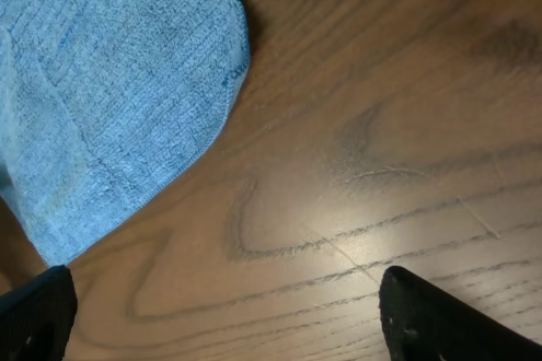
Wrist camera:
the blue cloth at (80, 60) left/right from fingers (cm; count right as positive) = -9.4
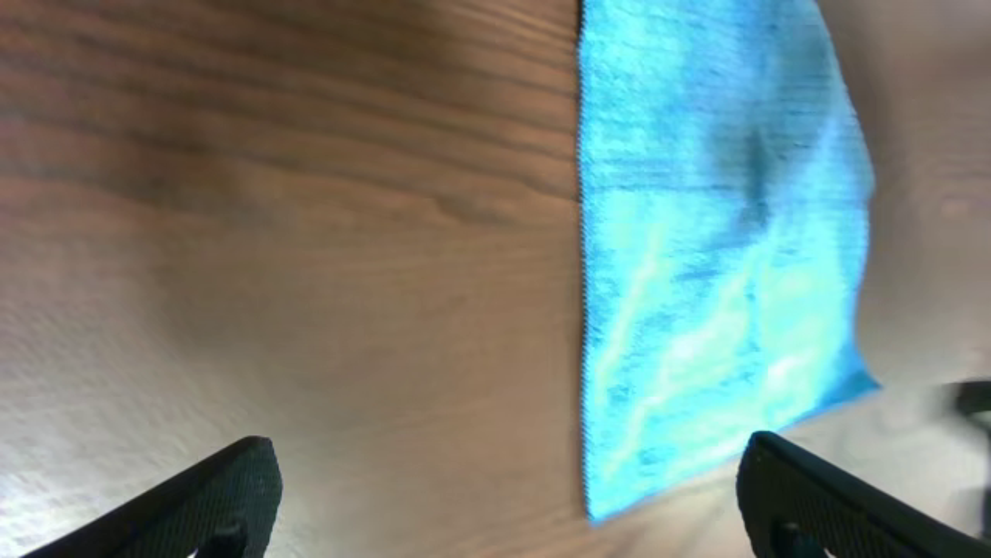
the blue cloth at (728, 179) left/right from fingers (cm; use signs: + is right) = 13.7
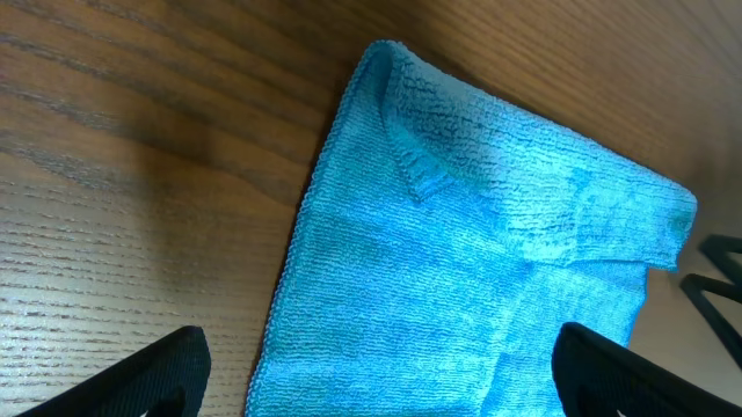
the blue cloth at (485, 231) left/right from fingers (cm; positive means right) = 6.3
